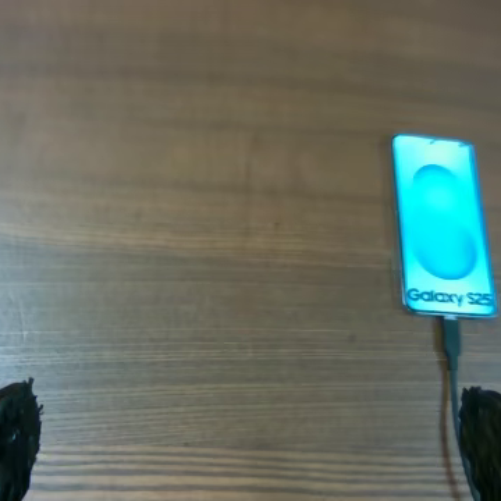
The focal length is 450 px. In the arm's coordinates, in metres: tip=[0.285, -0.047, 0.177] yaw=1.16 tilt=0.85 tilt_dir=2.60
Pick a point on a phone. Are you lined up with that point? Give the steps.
Phone: pixel (444, 249)
Going straight down, the gripper lands at: (208, 424)
Error right in the picture ~ 0.166 m
Error up in the picture ~ 0.122 m
Picture right, in the arm's axes = (cos(yaw), sin(yaw)) = (cos(1.16), sin(1.16)) = (0.399, 0.917)
Picture up, in the arm's axes = (-sin(yaw), cos(yaw)) = (-0.917, 0.399)
Move = error right * picture right + error up * picture up = 0.166 * (0.399, 0.917) + 0.122 * (-0.917, 0.399) = (-0.046, 0.201) m
Target = tip + move = (0.285, -0.047) + (-0.046, 0.201) = (0.239, 0.154) m
Length of the move = sqrt((-0.046)**2 + 0.201**2) = 0.206 m
Lined up (within 0.02 m)? 0.206 >= 0.02, so no
